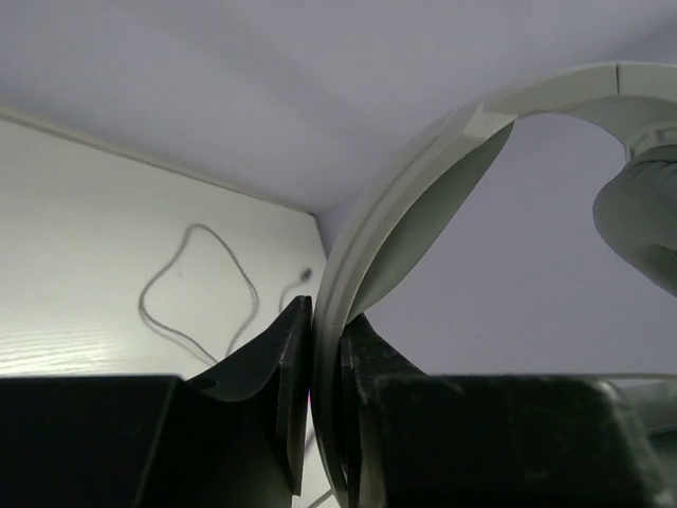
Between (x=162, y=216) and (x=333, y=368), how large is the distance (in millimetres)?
628

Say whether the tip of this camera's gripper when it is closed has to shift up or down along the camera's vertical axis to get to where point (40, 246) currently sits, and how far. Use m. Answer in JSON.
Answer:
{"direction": "up", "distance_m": 0.033}

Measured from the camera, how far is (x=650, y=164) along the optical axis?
124mm

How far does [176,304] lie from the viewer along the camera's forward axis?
24.36 inches

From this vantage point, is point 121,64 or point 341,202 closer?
point 121,64

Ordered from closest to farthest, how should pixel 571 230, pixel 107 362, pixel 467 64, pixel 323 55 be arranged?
pixel 107 362, pixel 323 55, pixel 467 64, pixel 571 230

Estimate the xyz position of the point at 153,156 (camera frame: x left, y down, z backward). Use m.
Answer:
(0.317, -0.175, -0.694)

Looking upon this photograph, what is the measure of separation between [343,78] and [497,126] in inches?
23.85

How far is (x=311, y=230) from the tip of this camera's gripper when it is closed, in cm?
90.8

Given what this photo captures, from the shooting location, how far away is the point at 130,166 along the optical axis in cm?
64.9

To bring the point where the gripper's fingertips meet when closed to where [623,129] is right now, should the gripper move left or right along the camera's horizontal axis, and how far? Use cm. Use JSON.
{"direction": "right", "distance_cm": 9.0}

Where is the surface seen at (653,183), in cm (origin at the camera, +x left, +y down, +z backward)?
(-9.3, -2.3, -12.2)

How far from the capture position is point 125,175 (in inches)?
24.96

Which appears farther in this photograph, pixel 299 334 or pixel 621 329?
pixel 621 329

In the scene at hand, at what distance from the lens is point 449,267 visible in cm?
90.9

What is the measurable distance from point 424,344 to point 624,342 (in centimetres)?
37.3

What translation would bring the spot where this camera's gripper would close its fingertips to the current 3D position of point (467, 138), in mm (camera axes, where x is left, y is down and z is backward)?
(-38, -47, 45)

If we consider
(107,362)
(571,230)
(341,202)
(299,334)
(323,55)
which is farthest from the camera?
(341,202)

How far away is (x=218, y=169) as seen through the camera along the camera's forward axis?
2.552 ft

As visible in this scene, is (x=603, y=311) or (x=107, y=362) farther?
(x=603, y=311)

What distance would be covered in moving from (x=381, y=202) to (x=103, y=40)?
52.8 centimetres

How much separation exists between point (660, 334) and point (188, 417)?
0.875 metres

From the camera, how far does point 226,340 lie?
0.673 meters

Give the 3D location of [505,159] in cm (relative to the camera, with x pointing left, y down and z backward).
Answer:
(-34.7, -21.3, -87.3)

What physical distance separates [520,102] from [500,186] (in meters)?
0.827

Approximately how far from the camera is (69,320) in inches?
18.98

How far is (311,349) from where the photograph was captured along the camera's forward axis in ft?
0.392
